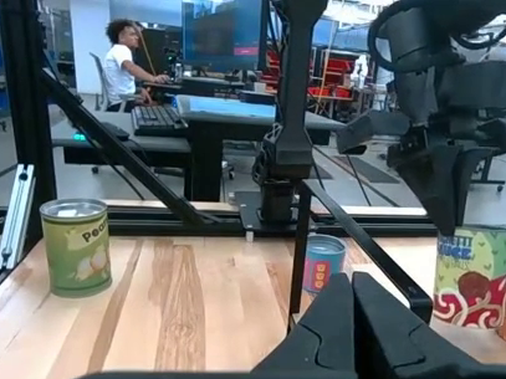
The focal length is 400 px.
Question: Sweeping sideways from the photo's centre, which direction gets you to the yellow-green can @ <73, 219> before you hit the edge, left or right?
Answer: Left

Question: Suppose someone mistakenly exchanged the positions of the yellow-green can @ <73, 219> and the blue can @ <326, 252>. Would the blue can @ <326, 252> end up on the left or right of the yellow-green can @ <73, 219> from this camera's view?
Answer: Left

